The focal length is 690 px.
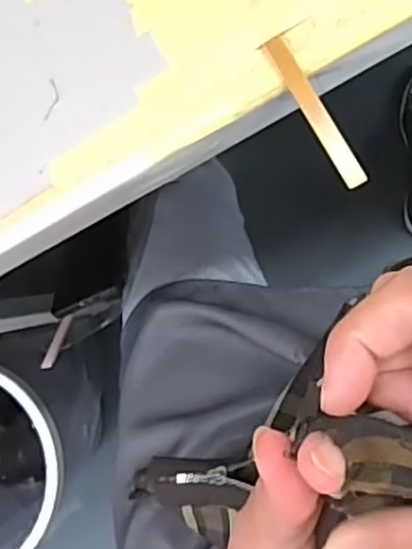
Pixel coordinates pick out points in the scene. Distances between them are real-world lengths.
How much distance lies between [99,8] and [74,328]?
369mm

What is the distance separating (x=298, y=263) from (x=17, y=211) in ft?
2.481

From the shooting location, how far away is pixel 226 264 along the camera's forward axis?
24.25 inches

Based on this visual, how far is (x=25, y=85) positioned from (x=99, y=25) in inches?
1.88

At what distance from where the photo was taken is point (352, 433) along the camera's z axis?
0.184 m

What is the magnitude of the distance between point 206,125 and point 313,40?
6.5cm

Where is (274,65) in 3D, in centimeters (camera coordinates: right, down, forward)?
(3.2, -9.8, 31.4)

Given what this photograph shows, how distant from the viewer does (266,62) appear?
12.39 inches

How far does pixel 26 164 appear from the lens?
338 millimetres

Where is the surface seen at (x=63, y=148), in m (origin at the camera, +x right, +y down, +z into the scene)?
(-0.069, -0.063, 0.337)

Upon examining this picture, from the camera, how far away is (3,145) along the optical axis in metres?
0.341

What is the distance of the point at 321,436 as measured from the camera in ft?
0.588

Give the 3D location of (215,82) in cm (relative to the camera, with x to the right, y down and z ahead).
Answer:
(0.5, -9.2, 32.0)

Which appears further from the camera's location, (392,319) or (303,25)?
(303,25)

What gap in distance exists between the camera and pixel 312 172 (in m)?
1.024

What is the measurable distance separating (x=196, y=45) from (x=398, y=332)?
0.642ft

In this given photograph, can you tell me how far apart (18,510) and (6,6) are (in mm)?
809

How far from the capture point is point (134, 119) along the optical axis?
13.01 inches

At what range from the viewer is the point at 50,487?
83.7 cm
